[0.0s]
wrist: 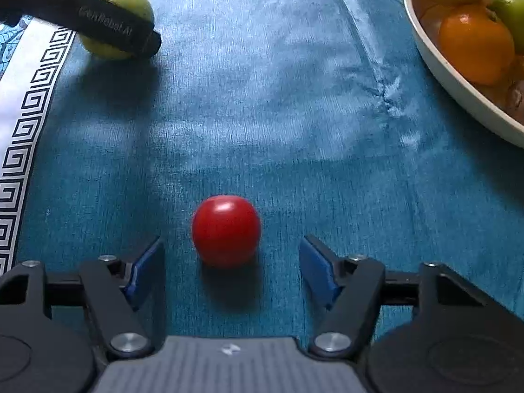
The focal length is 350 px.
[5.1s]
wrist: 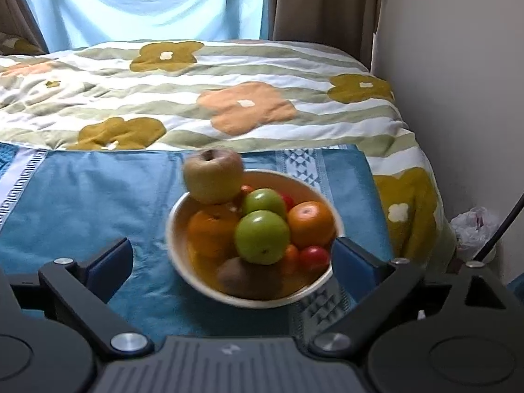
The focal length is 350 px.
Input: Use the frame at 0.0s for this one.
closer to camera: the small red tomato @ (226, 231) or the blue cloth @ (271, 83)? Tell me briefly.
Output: The small red tomato is closest.
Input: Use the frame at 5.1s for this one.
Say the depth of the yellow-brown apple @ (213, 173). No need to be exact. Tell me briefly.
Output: Approximately 0.39 m.
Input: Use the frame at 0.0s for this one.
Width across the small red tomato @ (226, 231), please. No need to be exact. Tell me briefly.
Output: It measures about 0.03 m.
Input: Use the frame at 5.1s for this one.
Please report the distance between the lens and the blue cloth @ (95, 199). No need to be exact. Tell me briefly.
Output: I'd say 0.47 m.
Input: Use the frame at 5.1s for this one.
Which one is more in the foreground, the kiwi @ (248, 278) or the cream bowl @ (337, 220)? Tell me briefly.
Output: The kiwi is nearer the lens.
